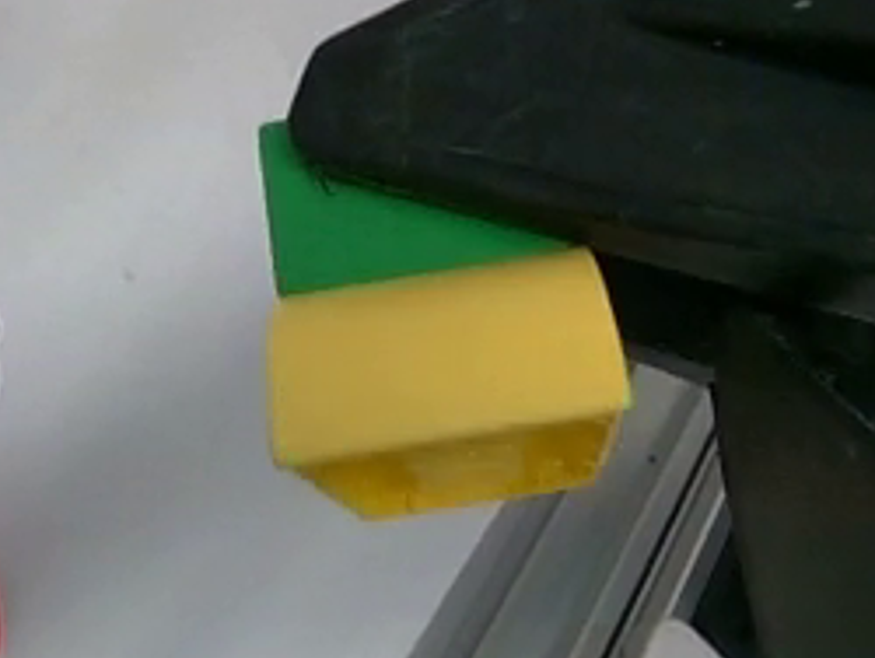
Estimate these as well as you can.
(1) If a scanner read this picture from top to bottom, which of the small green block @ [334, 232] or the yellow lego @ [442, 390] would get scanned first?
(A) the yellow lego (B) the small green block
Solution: (B) the small green block
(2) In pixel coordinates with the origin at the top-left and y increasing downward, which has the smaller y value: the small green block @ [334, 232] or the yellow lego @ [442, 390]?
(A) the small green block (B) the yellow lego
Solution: (A) the small green block
